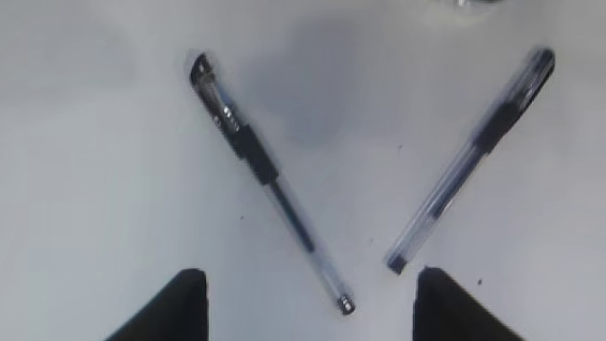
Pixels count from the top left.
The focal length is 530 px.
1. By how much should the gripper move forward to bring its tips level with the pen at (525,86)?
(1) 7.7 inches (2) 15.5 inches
1
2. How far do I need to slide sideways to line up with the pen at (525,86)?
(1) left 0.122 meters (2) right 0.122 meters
2
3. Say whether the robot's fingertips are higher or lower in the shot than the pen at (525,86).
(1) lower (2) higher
1
